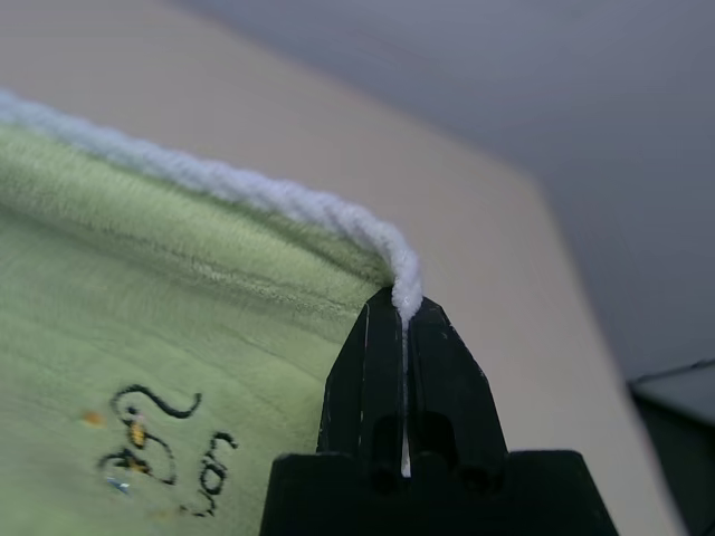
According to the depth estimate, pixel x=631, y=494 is 379 millimeters from the camera.
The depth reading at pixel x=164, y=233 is 179 millimeters.
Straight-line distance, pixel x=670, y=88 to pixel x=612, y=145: 168 millimeters.
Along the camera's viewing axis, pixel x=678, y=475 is 1665 millimeters out.
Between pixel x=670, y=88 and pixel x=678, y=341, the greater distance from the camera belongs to pixel x=678, y=341.
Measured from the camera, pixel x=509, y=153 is 1153 millimeters away.
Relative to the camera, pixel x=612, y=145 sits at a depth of 1115 millimeters.
